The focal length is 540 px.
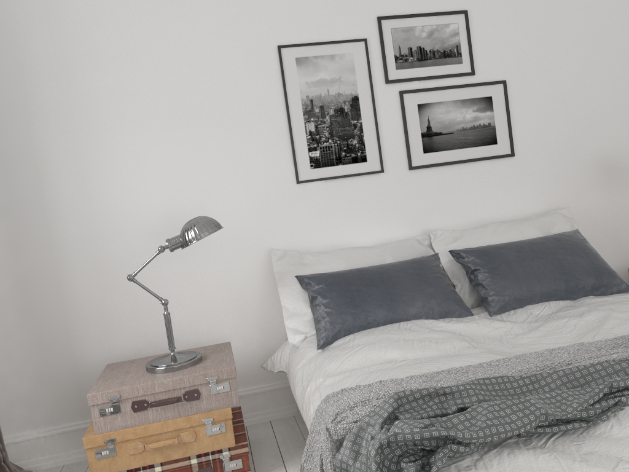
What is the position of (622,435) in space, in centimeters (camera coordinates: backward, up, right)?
(-146, -53, 83)

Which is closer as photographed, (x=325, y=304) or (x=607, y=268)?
(x=325, y=304)

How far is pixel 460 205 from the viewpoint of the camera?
3.45 meters

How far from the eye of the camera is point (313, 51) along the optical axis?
3223 mm

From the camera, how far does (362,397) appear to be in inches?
71.2

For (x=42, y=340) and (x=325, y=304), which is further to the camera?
(x=42, y=340)

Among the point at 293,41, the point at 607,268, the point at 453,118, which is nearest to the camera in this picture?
the point at 607,268

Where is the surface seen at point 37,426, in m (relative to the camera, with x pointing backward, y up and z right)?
(-3.00, -1.05, -1.52)

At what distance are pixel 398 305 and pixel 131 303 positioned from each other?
1.50m

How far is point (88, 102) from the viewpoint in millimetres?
2994

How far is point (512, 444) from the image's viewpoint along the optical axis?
1.49 meters

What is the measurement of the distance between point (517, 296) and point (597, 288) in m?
0.47

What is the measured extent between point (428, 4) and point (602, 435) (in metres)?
2.72

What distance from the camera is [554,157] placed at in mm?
3568

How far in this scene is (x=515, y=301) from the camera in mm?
2772

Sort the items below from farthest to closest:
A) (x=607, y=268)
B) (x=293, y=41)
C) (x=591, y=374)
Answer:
(x=293, y=41)
(x=607, y=268)
(x=591, y=374)

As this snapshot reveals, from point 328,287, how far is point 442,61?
165cm

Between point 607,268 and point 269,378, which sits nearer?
point 607,268

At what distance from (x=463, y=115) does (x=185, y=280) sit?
1.98 meters

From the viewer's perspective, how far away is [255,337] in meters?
3.22

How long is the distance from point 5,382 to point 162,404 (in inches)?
45.4

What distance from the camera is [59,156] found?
2974 millimetres

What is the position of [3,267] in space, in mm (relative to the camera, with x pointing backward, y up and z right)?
(-2936, -170, -1677)
